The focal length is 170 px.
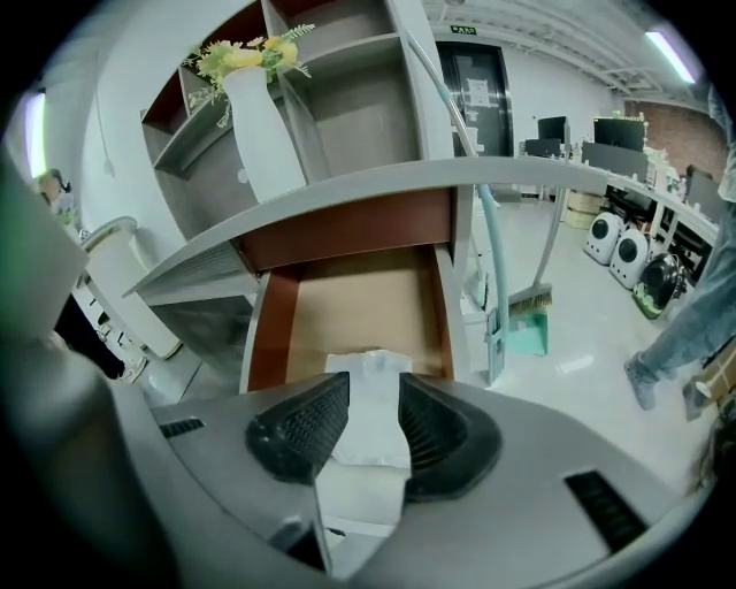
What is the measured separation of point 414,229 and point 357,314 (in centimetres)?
11.2

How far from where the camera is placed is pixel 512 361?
0.599m

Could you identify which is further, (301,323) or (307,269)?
(307,269)

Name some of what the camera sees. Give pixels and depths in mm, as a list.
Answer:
- grey desktop (380, 183): 71 mm
- desk drawer (273, 327): 175 mm

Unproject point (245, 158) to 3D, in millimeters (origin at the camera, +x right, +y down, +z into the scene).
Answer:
(-212, -223, 214)

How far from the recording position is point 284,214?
0.281 feet

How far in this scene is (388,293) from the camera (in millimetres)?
196

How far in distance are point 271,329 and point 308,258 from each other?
0.296 feet

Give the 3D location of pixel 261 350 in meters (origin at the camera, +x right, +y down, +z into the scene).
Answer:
(-0.112, 0.063, 0.156)

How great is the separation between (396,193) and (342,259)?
0.136 metres

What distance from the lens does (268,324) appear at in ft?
0.556

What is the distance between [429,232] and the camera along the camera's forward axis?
0.424 ft

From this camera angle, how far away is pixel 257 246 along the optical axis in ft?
0.500

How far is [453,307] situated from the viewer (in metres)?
0.121

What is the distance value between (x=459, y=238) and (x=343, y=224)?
91 millimetres

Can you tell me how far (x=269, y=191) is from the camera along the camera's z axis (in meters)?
0.242

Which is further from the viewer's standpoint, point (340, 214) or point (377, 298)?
point (377, 298)

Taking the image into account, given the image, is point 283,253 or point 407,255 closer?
point 283,253
